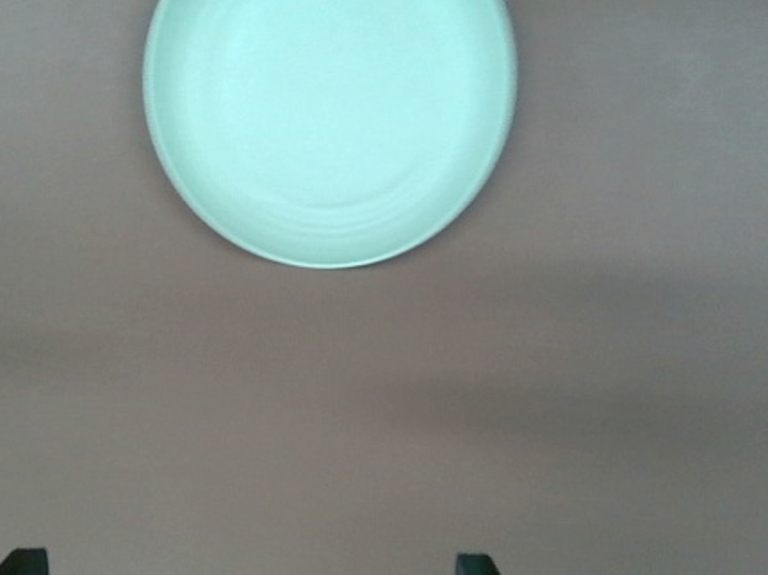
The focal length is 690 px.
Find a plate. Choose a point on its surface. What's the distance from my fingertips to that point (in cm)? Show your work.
Where the fingertips would meet: at (258, 568), depth ≈ 16.4 cm
Plate: at (332, 57), depth ≈ 43.7 cm
Ahead = object depth - fingertip depth = 43.7 - 16.4 = 27.3 cm
Right of the fingertips ≈ 2.9 cm
Down from the fingertips ≈ -22.5 cm
Total distance = √(ahead² + right² + down²) = √(27.3² + 2.9² + (-22.5)²) = 35.5 cm
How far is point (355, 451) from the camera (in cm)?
50.8
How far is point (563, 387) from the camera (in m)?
0.488
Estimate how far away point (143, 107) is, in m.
0.453
